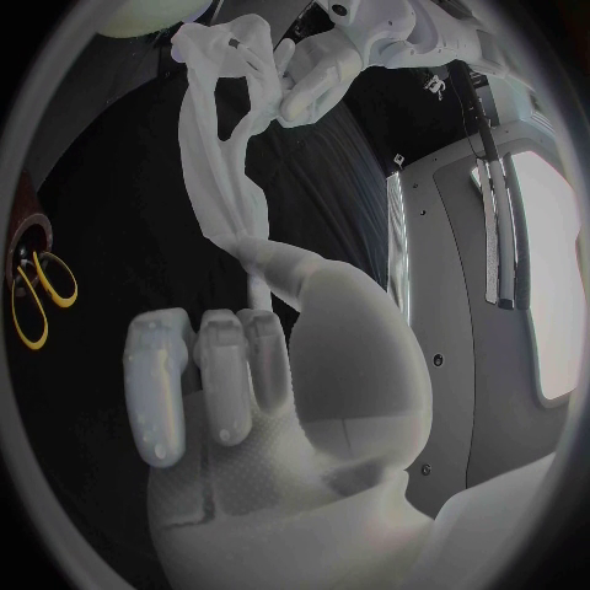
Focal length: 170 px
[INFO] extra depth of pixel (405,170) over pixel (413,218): 0.40 m
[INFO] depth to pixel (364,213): 1.41 m
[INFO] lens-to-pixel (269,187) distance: 0.70 m
